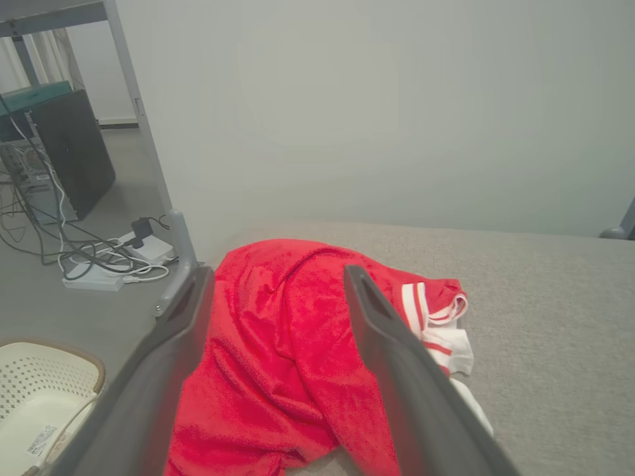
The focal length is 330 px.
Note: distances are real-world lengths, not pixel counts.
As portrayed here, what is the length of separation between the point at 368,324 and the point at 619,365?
10.91 inches

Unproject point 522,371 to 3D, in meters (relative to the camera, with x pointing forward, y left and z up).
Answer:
(0.251, -0.148, -0.097)

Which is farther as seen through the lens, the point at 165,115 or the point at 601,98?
the point at 165,115

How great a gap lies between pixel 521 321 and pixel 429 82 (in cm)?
43.8

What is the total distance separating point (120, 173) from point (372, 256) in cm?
189.6

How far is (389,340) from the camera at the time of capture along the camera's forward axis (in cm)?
7.6

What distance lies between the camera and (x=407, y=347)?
7.4 centimetres

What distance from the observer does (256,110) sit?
63.2 cm

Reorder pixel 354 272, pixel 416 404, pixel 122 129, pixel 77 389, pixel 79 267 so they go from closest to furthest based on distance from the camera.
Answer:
pixel 416 404 → pixel 354 272 → pixel 77 389 → pixel 79 267 → pixel 122 129

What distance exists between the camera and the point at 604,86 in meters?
0.54

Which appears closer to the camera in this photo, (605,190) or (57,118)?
(605,190)

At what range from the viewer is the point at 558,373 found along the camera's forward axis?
24.8 cm

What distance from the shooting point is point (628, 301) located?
307 mm

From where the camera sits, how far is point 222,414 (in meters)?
0.21

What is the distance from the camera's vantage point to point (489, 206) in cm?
68.1

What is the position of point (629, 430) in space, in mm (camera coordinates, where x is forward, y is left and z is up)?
(213, -194, -120)

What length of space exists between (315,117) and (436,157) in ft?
0.79

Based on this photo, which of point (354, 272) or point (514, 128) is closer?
point (354, 272)

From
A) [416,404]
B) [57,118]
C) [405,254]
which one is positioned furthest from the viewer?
[57,118]

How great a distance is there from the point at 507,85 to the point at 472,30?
0.11 meters

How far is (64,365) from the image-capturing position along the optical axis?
1.888 feet

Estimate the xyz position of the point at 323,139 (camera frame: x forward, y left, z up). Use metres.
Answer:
(0.650, -0.012, 0.195)

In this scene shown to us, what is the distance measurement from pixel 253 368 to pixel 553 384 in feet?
0.69
